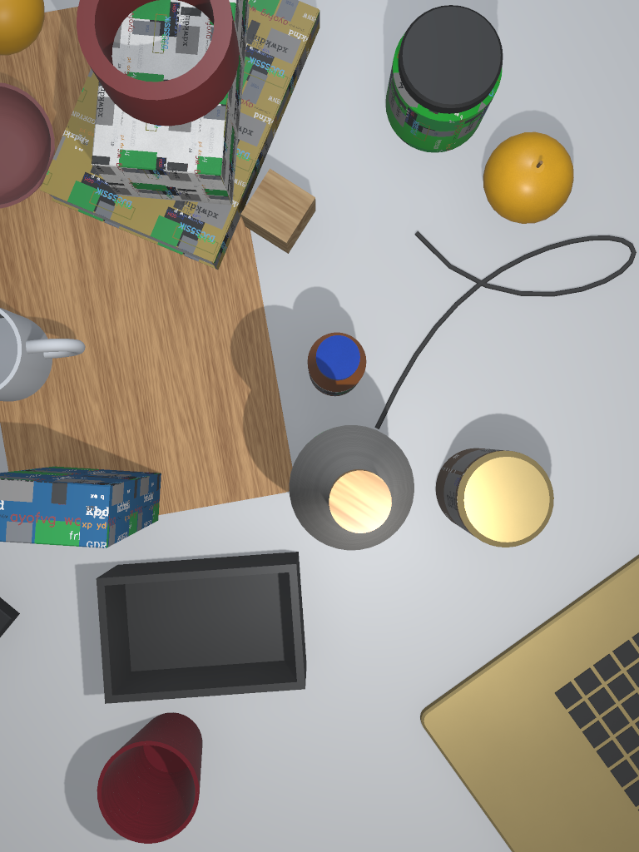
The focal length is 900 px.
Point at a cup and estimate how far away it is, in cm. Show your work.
Location: (153, 780)
Edge pixels: (145, 843), (152, 719)
Size in the image = √((152 - 145)² + (843 - 719)²) = 124 px
True size ≈ 9.2 cm
Distance from the camera = focal length × true size / size in the image = 900 × 9.2 / 124 = 66.8 cm
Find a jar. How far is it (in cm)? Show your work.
Location: (443, 78)
Edge pixels: (426, 151), (462, 7)
Size in the image = √((462 - 426)² + (151 - 7)²) = 148 px
True size ≈ 11.3 cm
Distance from the camera = focal length × true size / size in the image = 900 × 11.3 / 148 = 68.7 cm
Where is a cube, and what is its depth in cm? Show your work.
Location: (279, 210)
Edge pixels: (253, 194), (305, 227)
Size in the image = √((305 - 253)² + (227 - 194)²) = 62 px
True size ≈ 4.9 cm
Distance from the camera = focal length × true size / size in the image = 900 × 4.9 / 62 = 71.1 cm
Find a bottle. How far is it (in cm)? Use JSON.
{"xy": [336, 364], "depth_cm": 61.0}
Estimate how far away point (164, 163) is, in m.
0.62
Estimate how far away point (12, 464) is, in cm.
73.0
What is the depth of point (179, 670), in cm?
71.9
